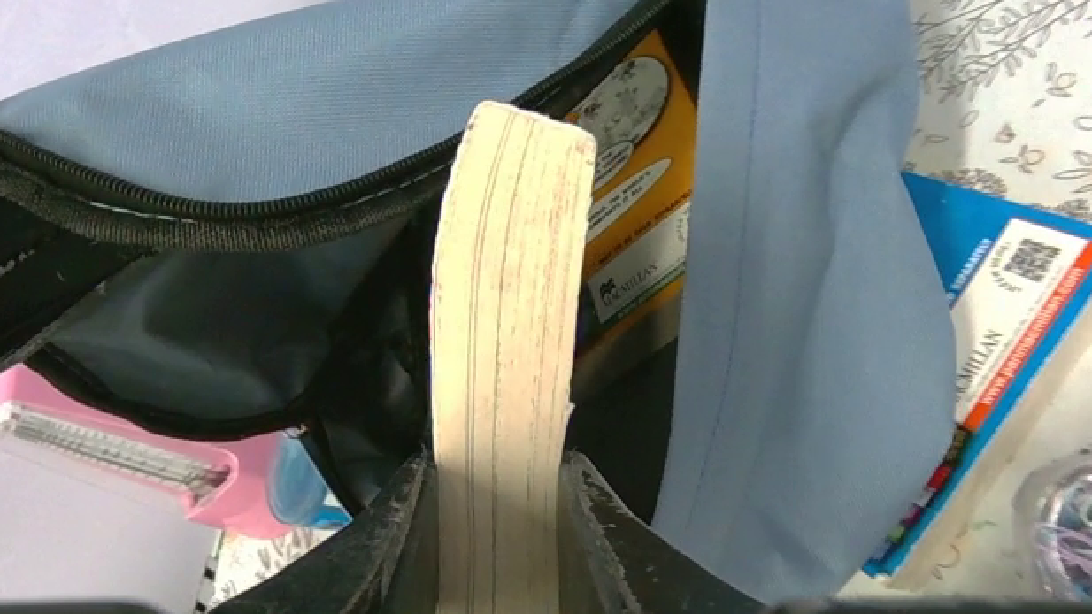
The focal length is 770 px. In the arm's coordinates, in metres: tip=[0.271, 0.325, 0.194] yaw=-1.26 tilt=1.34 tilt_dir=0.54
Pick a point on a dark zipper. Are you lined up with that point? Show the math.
Dark zipper: pixel (91, 183)
Spot straight below the gripper: (755, 530)
Error right in the image: about -0.078 m
Error up in the image: about 0.075 m
Image right, in the arm's axes = (cos(yaw), sin(yaw)) = (cos(-1.26), sin(-1.26)) = (0.306, -0.952)
Image up, in the arm's axes = (-sin(yaw), cos(yaw)) = (0.952, 0.306)
Move = error right * image right + error up * image up = -0.078 * (0.306, -0.952) + 0.075 * (0.952, 0.306) = (0.048, 0.097) m
New position = tip + move = (0.271, 0.325) + (0.048, 0.097) = (0.319, 0.422) m
Length of the move = sqrt(0.048^2 + 0.097^2) = 0.108 m
Lined up (within 0.02 m)? 0.108 >= 0.02, so no
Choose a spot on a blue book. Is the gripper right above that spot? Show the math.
Blue book: pixel (1034, 266)
Spot straight below the gripper: (755, 530)
Error right in the image: about 0.072 m
Error up in the image: about 0.082 m
Image right, in the arm's axes = (cos(yaw), sin(yaw)) = (cos(-1.26), sin(-1.26)) = (0.306, -0.952)
Image up, in the arm's axes = (-sin(yaw), cos(yaw)) = (0.952, 0.306)
Move = error right * image right + error up * image up = 0.072 * (0.306, -0.952) + 0.082 * (0.952, 0.306) = (0.100, -0.043) m
New position = tip + move = (0.271, 0.325) + (0.100, -0.043) = (0.371, 0.282) m
Length of the move = sqrt(0.100^2 + (-0.043)^2) = 0.109 m
Lined up (within 0.02 m)? 0.109 >= 0.02, so no
